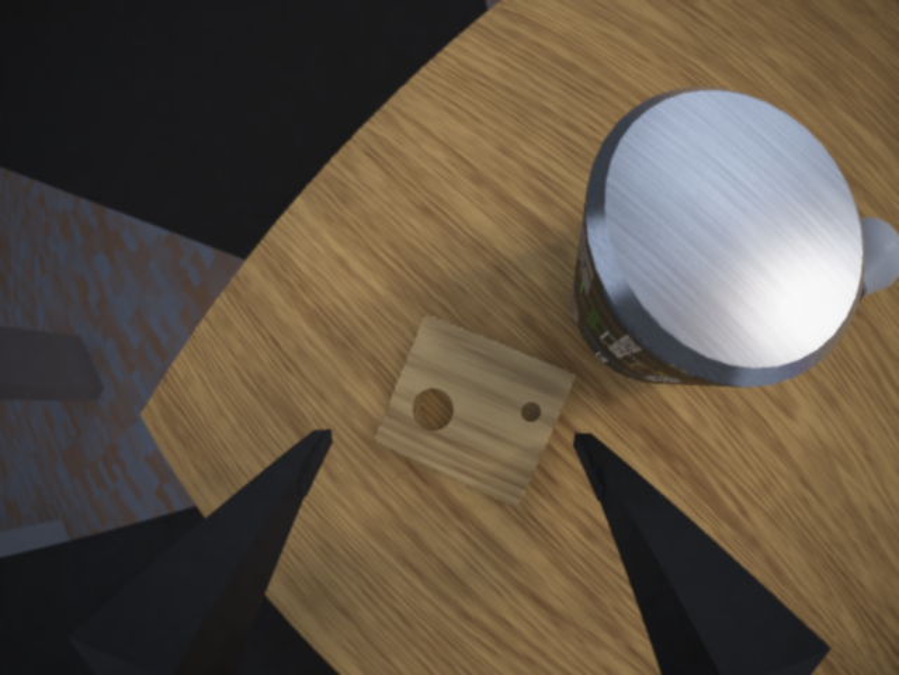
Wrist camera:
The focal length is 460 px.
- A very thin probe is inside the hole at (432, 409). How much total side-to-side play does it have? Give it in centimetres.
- 2 centimeters
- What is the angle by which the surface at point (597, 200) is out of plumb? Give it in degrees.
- 46 degrees
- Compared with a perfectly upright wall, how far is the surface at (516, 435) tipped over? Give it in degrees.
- 90 degrees
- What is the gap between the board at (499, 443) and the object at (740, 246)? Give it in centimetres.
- 1 centimeter
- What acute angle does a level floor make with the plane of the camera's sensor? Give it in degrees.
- 14 degrees
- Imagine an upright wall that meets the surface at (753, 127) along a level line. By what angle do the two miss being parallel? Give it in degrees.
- 90 degrees
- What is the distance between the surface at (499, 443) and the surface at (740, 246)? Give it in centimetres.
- 13 centimeters
